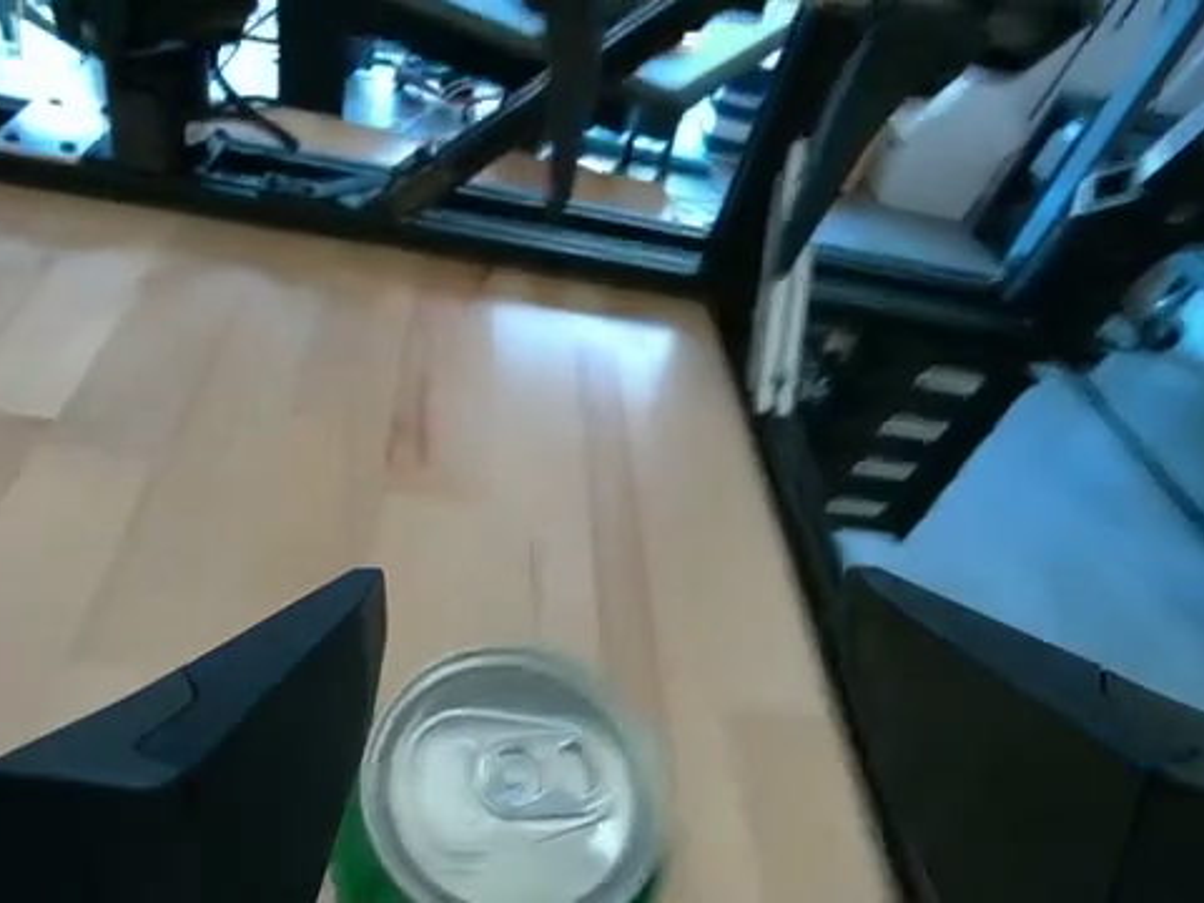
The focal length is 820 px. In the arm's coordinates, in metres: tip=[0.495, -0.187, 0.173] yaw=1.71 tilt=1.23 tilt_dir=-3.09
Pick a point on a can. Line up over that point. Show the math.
Can: pixel (502, 813)
Spot straight below the gripper: (519, 792)
Error right in the picture ≈ -0.004 m
Error up in the picture ≈ -0.004 m
Picture right, in the arm's axes = (cos(yaw), sin(yaw)) = (cos(1.71), sin(1.71)) = (-0.139, 0.990)
Picture up, in the arm's axes = (-sin(yaw), cos(yaw)) = (-0.990, -0.139)
Move = error right × picture right + error up × picture up = -0.004 × (-0.139, 0.990) + (-0.004) × (-0.990, -0.139) = (0.005, -0.003) m
Target = tip + move = (0.495, -0.187) + (0.005, -0.003) = (0.500, -0.190) m
Distance to move = √(0.005² + (-0.003)²) = 0.006 m
Already lined up (within 0.02 m)? 0.006 < 0.02, so yes
